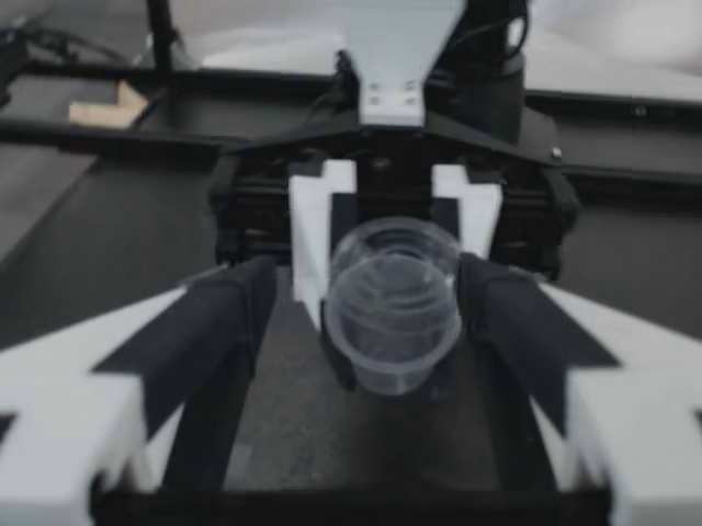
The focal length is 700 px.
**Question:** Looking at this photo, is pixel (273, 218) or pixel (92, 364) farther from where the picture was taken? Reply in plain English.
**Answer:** It's pixel (273, 218).

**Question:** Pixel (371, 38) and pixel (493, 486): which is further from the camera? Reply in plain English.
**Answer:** Probably pixel (493, 486).

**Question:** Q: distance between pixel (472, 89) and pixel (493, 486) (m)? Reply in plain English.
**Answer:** About 0.307 metres, straight-line.

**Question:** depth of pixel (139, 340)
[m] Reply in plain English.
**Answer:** The depth is 0.081 metres.

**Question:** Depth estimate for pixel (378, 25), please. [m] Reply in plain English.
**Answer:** About 0.284 metres from the camera.

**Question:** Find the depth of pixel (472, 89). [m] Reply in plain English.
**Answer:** Depth: 0.538 metres.

